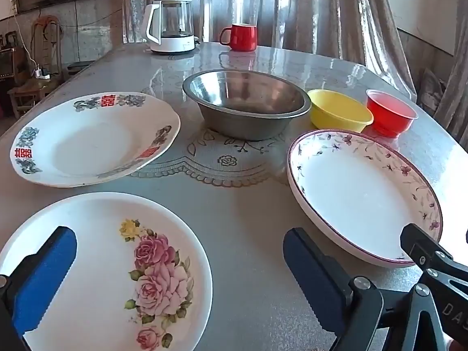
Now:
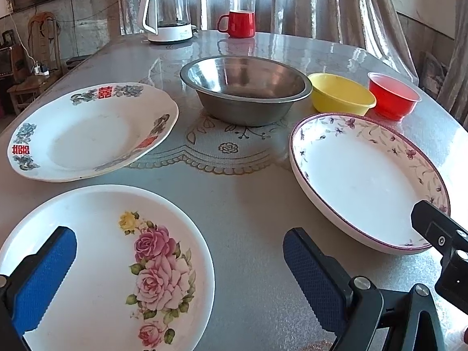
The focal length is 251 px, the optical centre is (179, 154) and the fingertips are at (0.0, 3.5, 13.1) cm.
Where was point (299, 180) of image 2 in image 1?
[296, 194]
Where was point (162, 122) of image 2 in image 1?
[163, 133]
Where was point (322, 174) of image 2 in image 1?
[318, 189]
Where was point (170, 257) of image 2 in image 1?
[169, 265]
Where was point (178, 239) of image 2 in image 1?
[178, 248]
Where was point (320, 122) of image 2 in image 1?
[317, 138]
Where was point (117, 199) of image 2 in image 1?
[118, 207]
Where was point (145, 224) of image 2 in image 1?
[145, 232]
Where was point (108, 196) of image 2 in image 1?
[110, 203]
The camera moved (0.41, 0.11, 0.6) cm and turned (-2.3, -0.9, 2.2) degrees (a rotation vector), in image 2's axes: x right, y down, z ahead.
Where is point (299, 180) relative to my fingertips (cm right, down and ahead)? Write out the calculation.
Match in image 1: (296, 194)
Lens distortion: too large to triangulate
Estimated depth ≈ 17.7 cm
Right of the camera ≈ 9.3 cm
Down from the camera ≈ 2.0 cm
From the fingertips = (right, down, depth) − fingertips = (9.3, 2.0, 17.7) − (0.0, 3.5, 13.1) = (9.3, -1.5, 4.6) cm
Would the fingertips close on that exact spot? no
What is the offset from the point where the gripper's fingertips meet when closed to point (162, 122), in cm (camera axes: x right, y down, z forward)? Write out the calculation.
Match in image 1: (163, 133)
Lens distortion: small
Without the rotation = (163, 133) rotated by (2.3, 0.9, -2.2) degrees = (166, 123)
Shift in x = 166 − 162 = 4 px, too small to triangulate
Estimated depth ≈ 24.8 cm
Right of the camera = (x − centre x) × depth ÷ focal length = (162 − 179) × 24.8 ÷ 251 = -1.7 cm
Down from the camera = (y − centre y) × depth ÷ focal length = (122 − 154) × 24.8 ÷ 251 = -3.2 cm
From the fingertips = (right, down, depth) − fingertips = (-1.7, -3.2, 24.8) − (0.0, 3.5, 13.1) = (-1.7, -6.7, 11.7) cm
Would the fingertips close on that exact spot? no
